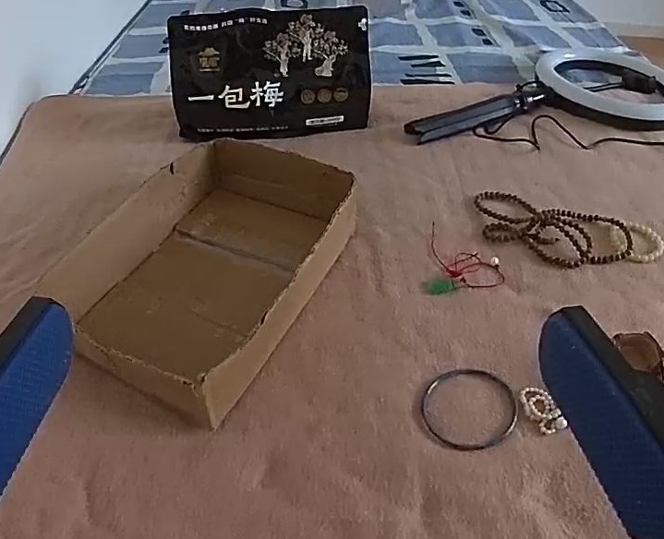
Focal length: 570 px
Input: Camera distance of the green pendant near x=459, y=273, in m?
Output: Its depth is about 0.496 metres.
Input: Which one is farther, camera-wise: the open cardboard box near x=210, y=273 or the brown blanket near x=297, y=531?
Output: The open cardboard box, I'd say.
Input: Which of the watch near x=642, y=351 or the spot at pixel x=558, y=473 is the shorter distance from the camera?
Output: Going with the spot at pixel x=558, y=473.
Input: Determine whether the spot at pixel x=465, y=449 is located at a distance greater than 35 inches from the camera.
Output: nope
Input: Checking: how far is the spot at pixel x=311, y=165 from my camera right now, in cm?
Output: 52.0 centimetres or so.
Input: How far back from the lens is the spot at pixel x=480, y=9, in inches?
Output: 40.9 inches from the camera.
